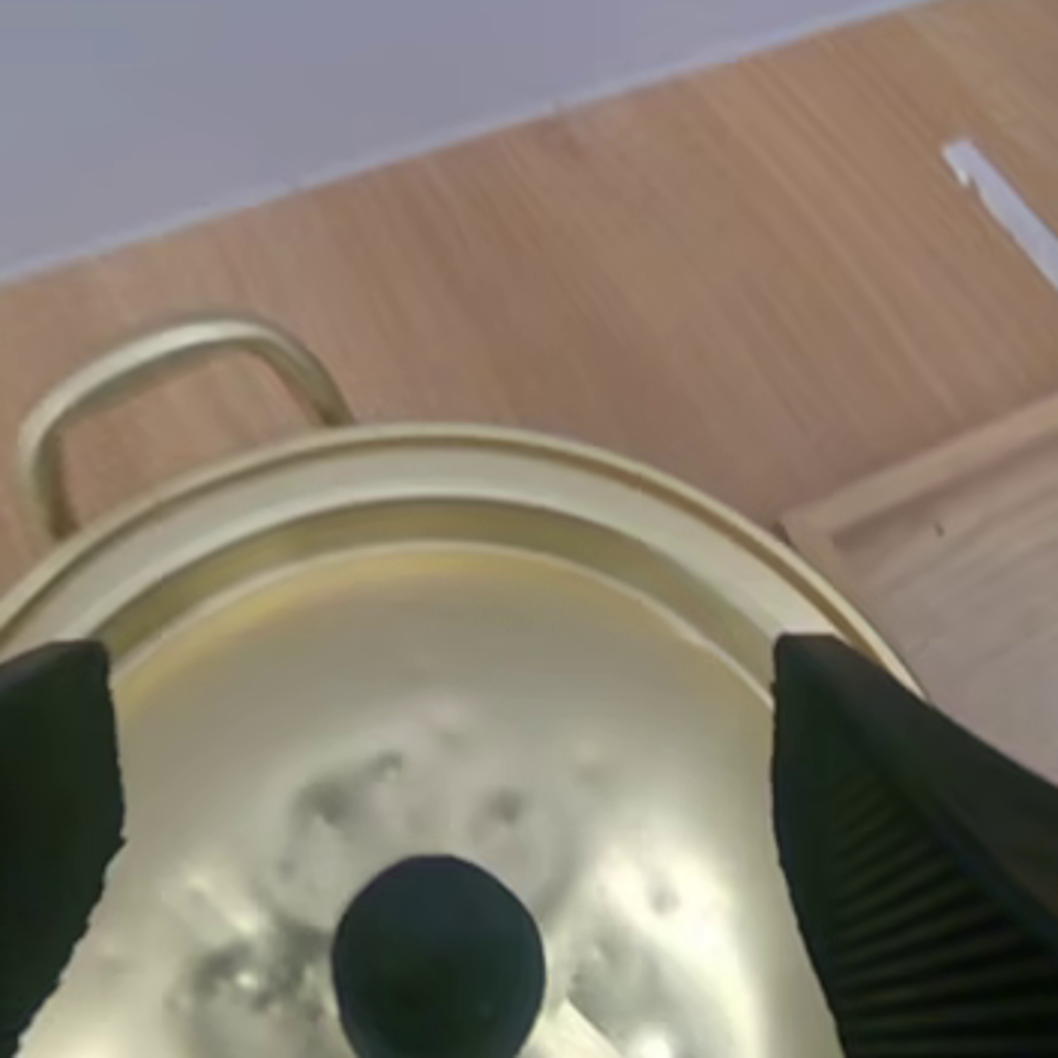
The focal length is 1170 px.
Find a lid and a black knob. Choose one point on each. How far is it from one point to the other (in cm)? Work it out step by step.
Lid: pixel (403, 639), depth ≈ 18.6 cm
Black knob: pixel (436, 945), depth ≈ 13.7 cm
Offset in the image plane ≈ 2.8 cm
Depth offset = 18.6 − 13.7 = 4.9 cm
Straight-line distance = √(offset in the image plane² + depth offset²) = √(2.8² + 4.9²) = 5.6 cm
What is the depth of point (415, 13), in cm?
28.9
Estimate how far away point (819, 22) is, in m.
0.37
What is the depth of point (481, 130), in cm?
34.0
